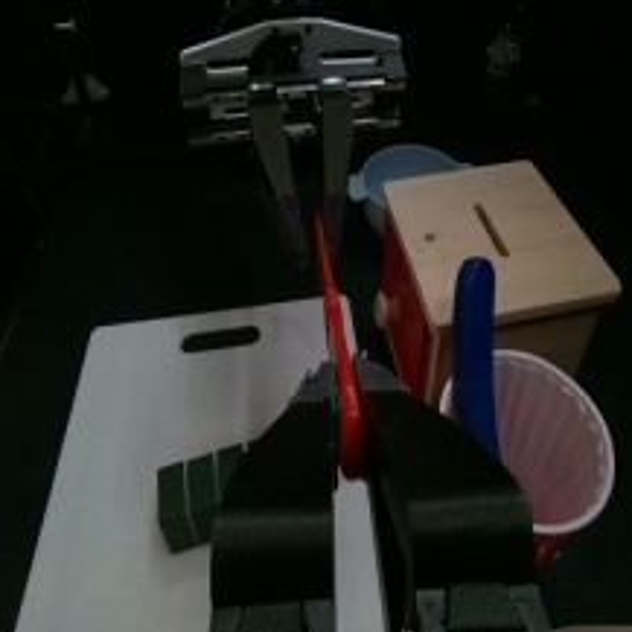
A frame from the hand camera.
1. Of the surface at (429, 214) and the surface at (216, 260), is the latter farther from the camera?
Yes.
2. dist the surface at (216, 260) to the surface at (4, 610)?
Roughly 0.330 meters.
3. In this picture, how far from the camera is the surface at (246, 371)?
About 0.453 meters from the camera.
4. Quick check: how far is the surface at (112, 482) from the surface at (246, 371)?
0.139 meters or so.
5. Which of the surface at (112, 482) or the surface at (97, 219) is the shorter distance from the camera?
The surface at (112, 482) is nearer the lens.
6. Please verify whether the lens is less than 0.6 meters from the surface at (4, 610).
Yes.
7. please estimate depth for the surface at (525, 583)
0.072 meters.
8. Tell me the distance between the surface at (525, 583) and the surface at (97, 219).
Best guess: 0.658 meters.
